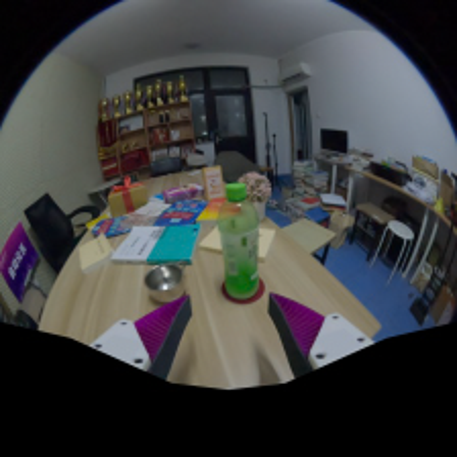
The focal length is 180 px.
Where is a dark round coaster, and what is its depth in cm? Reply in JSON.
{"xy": [262, 288], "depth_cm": 34.8}
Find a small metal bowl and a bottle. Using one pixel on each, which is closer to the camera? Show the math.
Small metal bowl: pixel (164, 282), depth ≈ 34.0 cm
Bottle: pixel (237, 221), depth ≈ 24.4 cm
Comparison: 24.4 < 34.0
Closer to the camera: bottle
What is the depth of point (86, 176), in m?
1.98
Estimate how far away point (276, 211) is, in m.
2.46
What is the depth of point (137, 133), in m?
2.53
